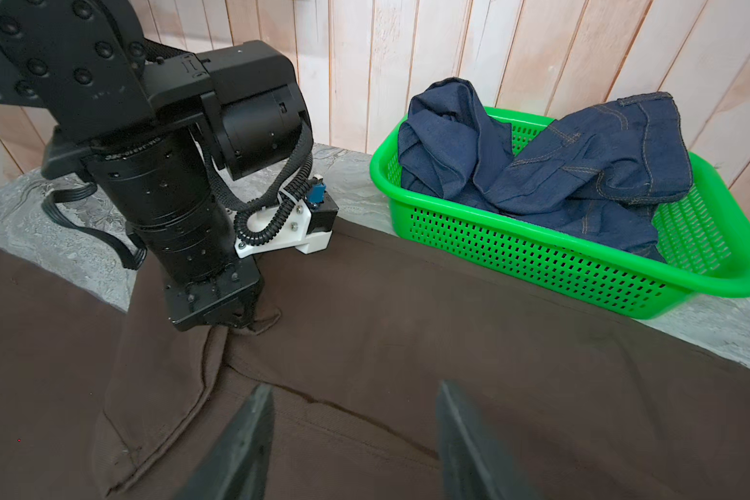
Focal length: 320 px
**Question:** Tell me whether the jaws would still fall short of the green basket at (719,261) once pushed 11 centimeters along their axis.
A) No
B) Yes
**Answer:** B)

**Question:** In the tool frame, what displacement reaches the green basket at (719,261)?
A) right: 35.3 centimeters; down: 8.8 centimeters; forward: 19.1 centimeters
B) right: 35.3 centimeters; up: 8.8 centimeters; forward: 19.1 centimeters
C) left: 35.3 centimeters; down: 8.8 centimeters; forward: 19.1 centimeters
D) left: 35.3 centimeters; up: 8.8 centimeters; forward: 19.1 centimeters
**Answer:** A)

